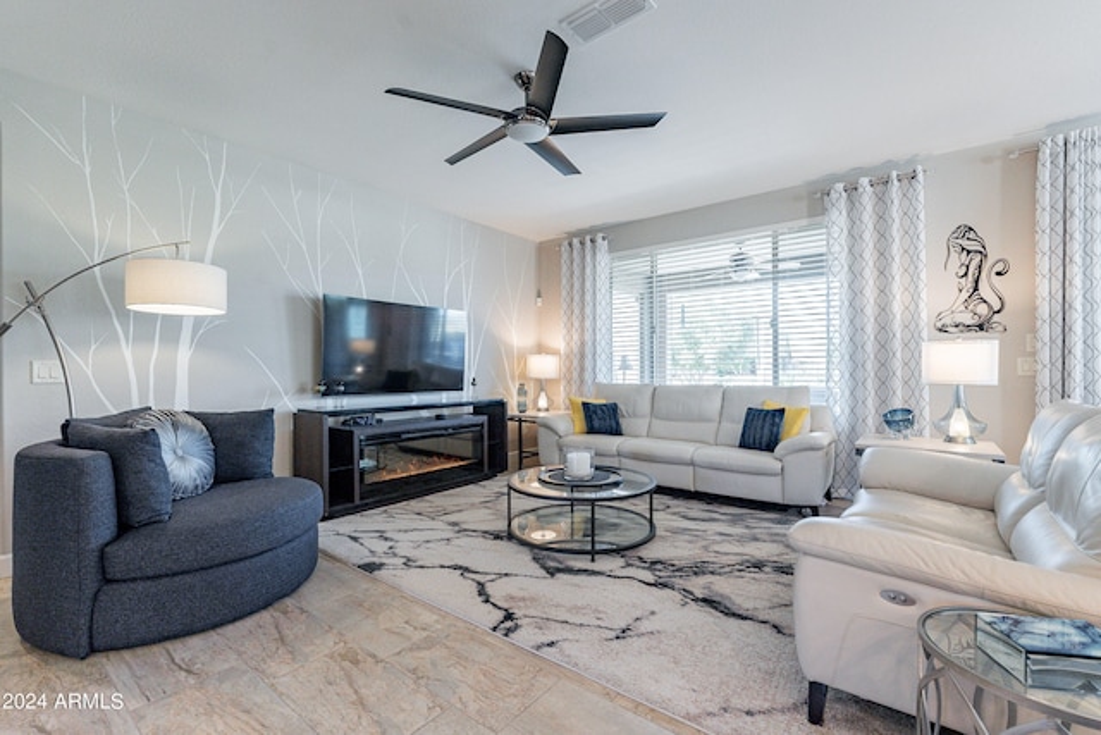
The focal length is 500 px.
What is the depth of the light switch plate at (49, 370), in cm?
268.4
